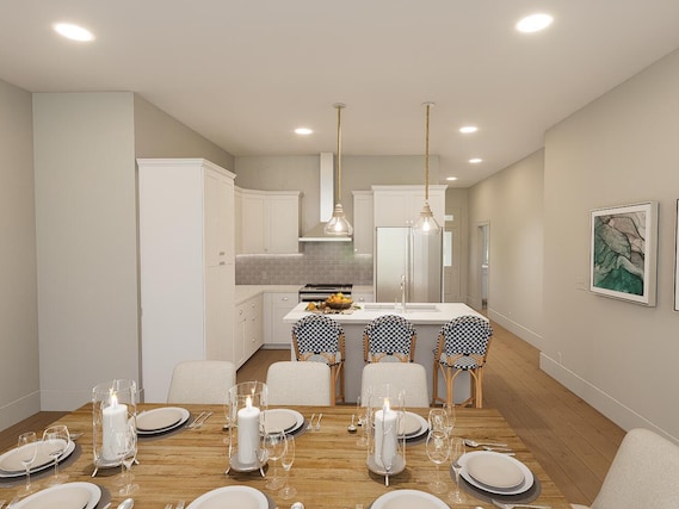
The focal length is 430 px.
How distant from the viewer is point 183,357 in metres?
4.08

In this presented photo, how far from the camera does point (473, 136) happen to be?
17.9ft

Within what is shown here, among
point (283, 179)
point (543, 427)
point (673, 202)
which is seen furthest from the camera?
point (283, 179)

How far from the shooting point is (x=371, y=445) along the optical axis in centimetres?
150

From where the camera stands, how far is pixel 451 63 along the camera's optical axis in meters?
3.25

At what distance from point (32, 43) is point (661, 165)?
460 centimetres

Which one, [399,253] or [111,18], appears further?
[399,253]

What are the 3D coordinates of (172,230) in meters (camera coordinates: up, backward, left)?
(0.22, -4.06, 1.56)

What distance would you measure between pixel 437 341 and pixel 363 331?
695 millimetres

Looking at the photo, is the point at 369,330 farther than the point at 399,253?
No

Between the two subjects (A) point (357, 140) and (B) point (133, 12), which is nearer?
(B) point (133, 12)

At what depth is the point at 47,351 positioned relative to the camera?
407 centimetres

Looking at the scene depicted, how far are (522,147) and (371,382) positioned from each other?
16.6 feet

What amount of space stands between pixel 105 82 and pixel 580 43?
12.3ft

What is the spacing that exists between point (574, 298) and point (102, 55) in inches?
190

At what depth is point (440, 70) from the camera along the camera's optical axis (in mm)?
3395

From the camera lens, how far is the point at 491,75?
3469 mm

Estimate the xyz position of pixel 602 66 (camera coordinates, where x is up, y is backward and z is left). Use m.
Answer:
(1.47, -3.24, -2.04)

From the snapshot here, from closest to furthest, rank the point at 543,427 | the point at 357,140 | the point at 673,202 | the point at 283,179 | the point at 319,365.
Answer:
1. the point at 319,365
2. the point at 673,202
3. the point at 543,427
4. the point at 357,140
5. the point at 283,179

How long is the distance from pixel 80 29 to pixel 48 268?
2242mm

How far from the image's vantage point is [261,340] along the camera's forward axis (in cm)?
624

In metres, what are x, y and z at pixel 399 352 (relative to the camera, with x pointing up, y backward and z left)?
(-0.81, -3.51, -0.50)

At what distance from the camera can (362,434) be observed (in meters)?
1.75
